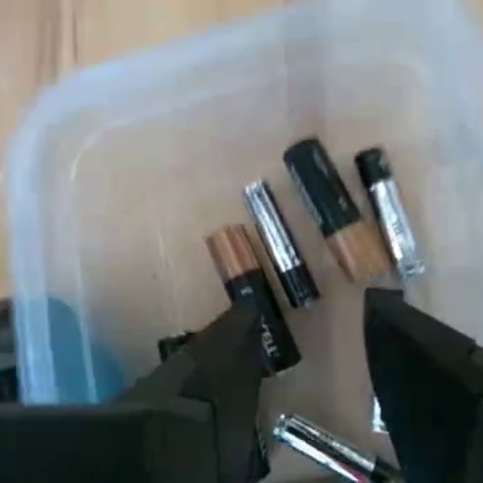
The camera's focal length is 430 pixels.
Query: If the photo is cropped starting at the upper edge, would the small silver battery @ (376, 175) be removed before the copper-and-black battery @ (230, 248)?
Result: Yes.
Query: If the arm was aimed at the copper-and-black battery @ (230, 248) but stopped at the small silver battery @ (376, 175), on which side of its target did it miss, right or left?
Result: Right.
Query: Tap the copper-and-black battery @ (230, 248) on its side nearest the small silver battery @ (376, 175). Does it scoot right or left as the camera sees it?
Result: Left.
